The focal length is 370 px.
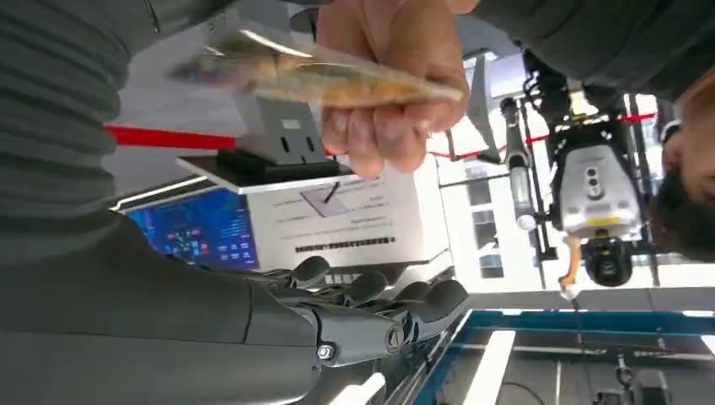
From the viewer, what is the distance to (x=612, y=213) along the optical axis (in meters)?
1.362

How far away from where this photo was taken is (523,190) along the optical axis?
1552 mm

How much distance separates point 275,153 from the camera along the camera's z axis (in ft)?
3.220

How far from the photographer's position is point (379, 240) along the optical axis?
14.407 feet

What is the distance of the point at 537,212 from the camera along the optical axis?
5.063 ft

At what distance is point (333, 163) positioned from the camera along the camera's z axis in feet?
3.693
